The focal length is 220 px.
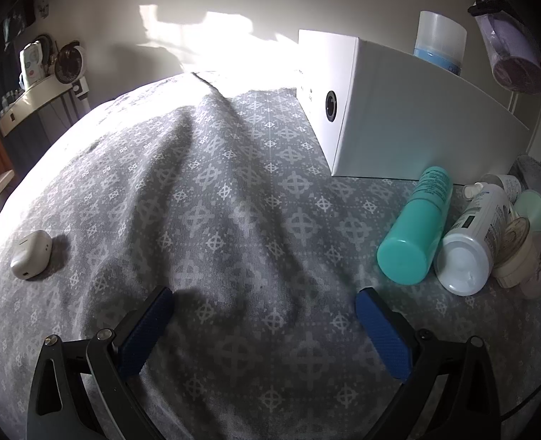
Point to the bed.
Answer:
(194, 202)

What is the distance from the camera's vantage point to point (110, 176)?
17.5cm

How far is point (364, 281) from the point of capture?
0.318 ft

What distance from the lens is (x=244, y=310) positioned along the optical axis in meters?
0.092

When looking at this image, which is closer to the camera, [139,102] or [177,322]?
[177,322]

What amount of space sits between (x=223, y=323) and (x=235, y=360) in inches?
0.70

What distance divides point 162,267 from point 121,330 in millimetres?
50

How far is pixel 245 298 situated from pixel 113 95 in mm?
1441

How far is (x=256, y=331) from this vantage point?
0.281ft

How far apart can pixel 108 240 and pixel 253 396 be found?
0.431 ft

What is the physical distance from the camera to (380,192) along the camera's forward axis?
0.136 meters

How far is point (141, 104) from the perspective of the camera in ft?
1.055

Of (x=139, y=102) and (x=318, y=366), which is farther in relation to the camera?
(x=139, y=102)

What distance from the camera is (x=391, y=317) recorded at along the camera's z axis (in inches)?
2.68

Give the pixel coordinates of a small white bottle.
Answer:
(507, 184)

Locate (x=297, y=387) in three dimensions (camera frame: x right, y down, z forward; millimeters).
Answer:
(11, 67, 69)

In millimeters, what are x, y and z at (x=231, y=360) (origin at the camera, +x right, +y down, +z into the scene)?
(-16, 58, 77)

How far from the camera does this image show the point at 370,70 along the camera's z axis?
3.49 inches

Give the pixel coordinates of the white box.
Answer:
[408,106]

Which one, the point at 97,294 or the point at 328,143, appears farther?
the point at 328,143
